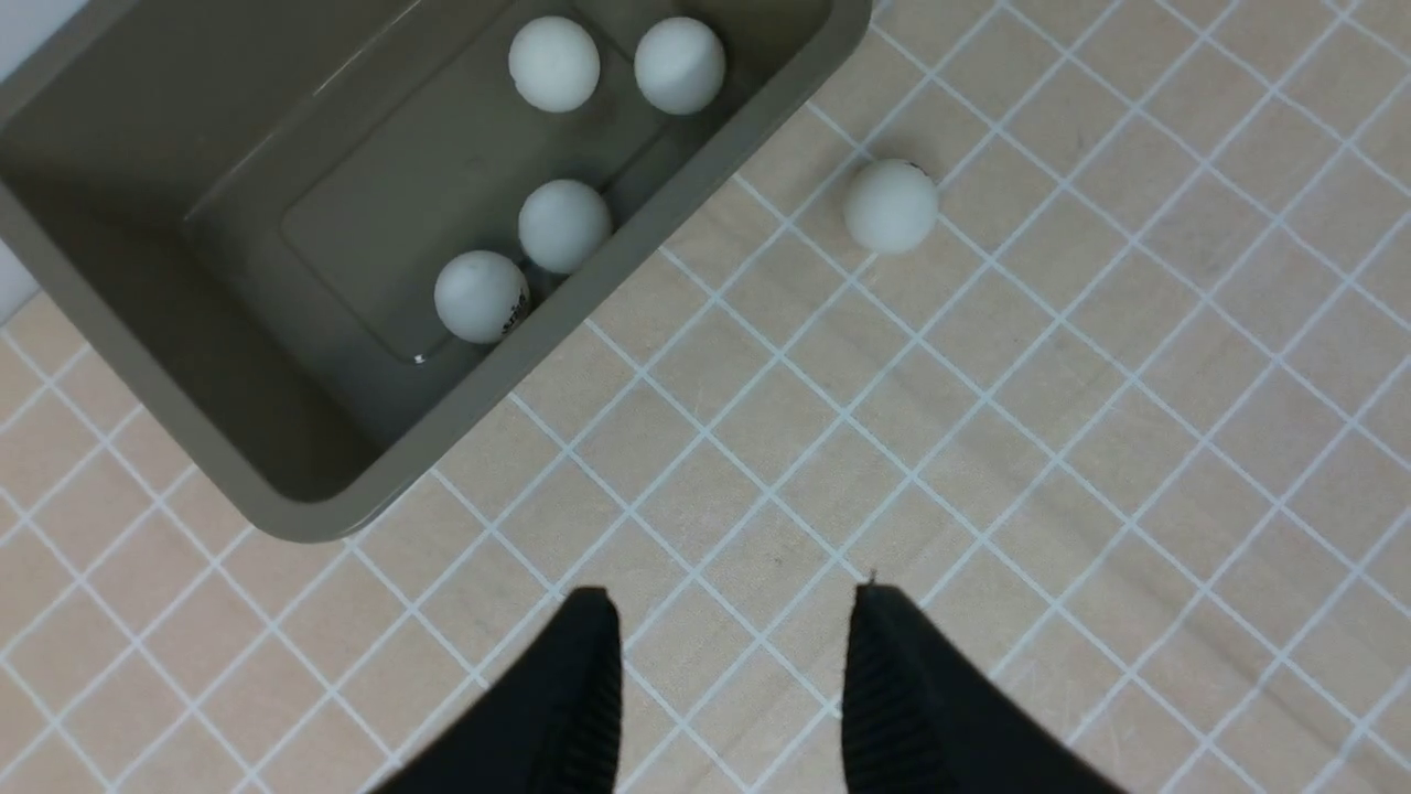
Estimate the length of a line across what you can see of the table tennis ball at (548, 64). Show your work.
Real size ≈ 4.0 cm
Edge pixels: (509, 64), (600, 64)
Apparent size = 600 - 509 = 91 px
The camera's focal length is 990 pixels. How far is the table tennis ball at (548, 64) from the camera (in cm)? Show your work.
Depth = focal length × real size / apparent size = 990 × 4.0 / 91 = 43.5 cm
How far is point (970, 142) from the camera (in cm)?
45.8
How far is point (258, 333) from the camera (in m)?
0.45
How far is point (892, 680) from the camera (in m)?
0.09
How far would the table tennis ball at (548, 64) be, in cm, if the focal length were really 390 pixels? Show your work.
Depth = focal length × real size / apparent size = 390 × 4.0 / 91 = 17.1 cm
